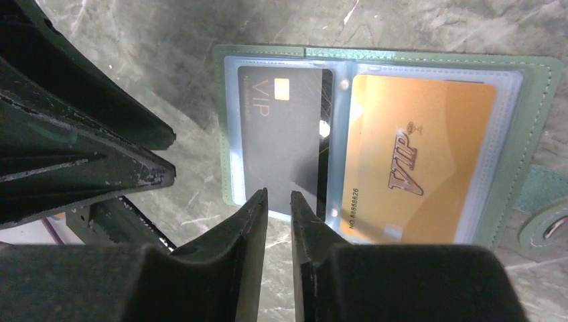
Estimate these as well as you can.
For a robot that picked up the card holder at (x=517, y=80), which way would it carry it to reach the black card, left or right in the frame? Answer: left
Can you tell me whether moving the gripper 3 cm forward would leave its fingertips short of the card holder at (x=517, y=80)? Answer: no
